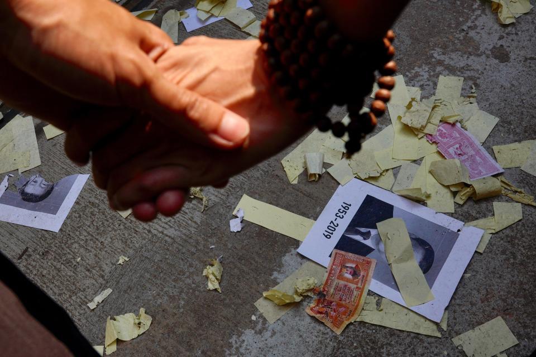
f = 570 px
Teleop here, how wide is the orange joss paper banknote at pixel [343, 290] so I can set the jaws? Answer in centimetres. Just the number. 8.1
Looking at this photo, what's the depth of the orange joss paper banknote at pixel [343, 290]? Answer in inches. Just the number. 42.2
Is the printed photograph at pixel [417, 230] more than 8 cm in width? yep
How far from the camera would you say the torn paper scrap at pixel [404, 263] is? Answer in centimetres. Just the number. 108.5
